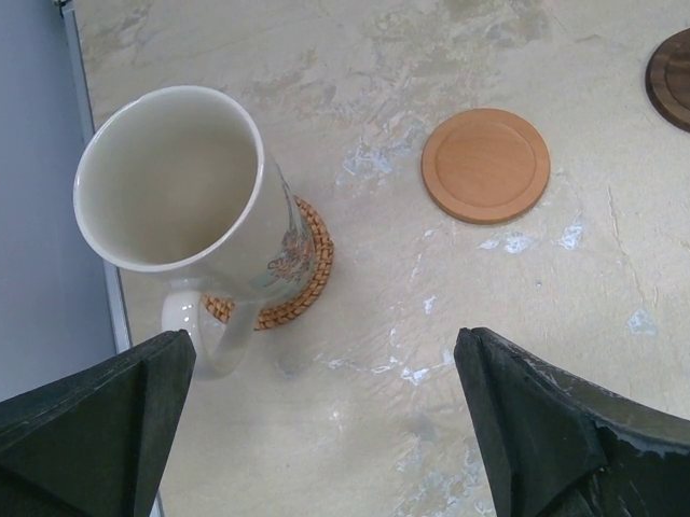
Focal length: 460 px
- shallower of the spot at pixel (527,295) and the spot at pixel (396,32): the spot at pixel (527,295)
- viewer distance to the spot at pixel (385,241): 13.2 inches
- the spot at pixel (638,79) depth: 13.2 inches
